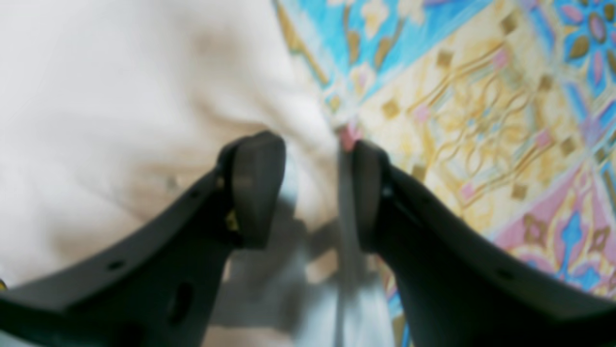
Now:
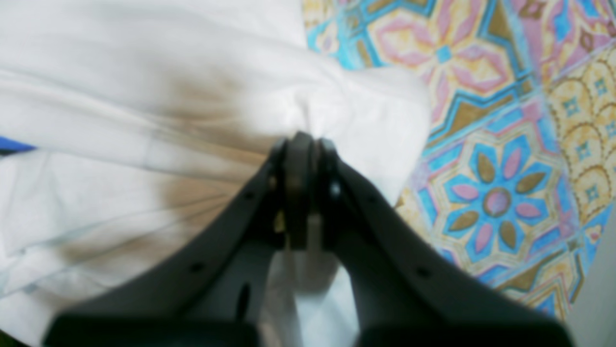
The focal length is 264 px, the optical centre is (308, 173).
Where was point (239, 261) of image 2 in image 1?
on the gripper
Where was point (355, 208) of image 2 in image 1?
on the gripper
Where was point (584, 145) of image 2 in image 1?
out of view
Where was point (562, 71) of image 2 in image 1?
out of view
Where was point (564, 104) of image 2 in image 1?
out of view
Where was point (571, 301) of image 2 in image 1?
out of view
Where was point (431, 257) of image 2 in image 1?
on the gripper
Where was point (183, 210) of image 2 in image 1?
out of view
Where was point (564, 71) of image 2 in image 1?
out of view
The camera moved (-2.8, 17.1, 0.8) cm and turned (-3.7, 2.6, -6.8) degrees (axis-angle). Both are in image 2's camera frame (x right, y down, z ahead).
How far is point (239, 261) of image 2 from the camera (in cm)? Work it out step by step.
Match in image 1: it moves with the camera, so can't triangulate
Depth ≈ 6.5 cm
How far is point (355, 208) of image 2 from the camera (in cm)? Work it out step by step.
Match in image 1: it moves with the camera, so can't triangulate
Depth ≈ 8.0 cm
